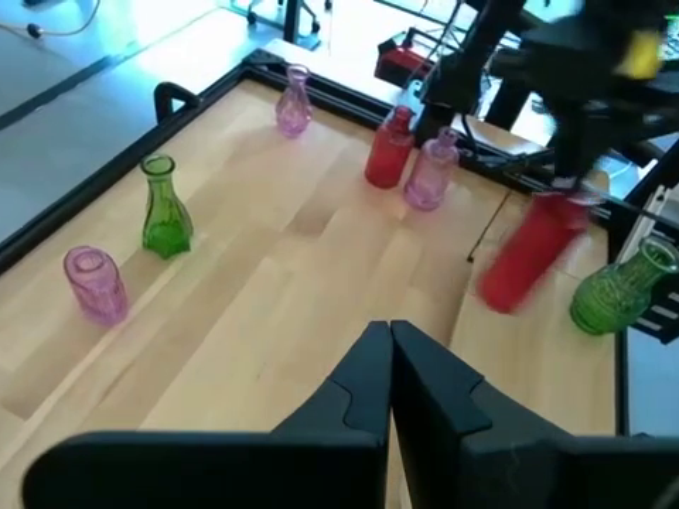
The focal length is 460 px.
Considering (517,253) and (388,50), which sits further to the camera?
(388,50)

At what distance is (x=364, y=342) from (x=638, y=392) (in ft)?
6.238

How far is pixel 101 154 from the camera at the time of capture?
184.1 cm

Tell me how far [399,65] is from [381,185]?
1621 millimetres

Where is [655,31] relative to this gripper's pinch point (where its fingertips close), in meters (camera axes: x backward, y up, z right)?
(-0.177, 0.161, 0.189)

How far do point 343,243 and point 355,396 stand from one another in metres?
0.585

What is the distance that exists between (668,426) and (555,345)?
1.391 meters

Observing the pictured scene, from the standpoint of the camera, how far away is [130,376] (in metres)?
0.476

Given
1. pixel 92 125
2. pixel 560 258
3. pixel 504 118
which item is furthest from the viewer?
pixel 92 125

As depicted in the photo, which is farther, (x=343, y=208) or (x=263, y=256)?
(x=343, y=208)

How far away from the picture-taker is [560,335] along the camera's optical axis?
560mm

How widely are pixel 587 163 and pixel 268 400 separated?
1.238ft

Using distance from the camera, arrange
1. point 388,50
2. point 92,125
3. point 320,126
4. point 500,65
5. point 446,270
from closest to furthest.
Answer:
1. point 500,65
2. point 446,270
3. point 320,126
4. point 92,125
5. point 388,50

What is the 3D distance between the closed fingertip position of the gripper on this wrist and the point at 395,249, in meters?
0.559

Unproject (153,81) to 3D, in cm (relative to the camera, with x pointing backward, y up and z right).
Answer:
(-221.6, 83.8, -90.0)

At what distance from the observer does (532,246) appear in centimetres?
39.1

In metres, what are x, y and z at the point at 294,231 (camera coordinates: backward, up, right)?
(-0.648, 0.033, -0.063)

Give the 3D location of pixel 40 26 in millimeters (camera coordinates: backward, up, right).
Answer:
(-2329, 1163, -1523)

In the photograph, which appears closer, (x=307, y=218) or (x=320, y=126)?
(x=307, y=218)

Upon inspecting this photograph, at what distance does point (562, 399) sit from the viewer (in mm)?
503

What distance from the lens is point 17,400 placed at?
1.446 feet

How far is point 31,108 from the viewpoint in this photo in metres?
1.940

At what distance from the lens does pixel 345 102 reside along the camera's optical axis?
2.825ft

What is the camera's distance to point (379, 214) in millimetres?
705

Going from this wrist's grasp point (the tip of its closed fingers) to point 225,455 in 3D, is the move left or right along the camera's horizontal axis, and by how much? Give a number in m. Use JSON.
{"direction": "left", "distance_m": 0.020}

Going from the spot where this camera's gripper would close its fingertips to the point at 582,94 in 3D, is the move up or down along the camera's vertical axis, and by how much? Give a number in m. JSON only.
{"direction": "up", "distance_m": 0.122}

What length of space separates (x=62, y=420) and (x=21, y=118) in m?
1.935
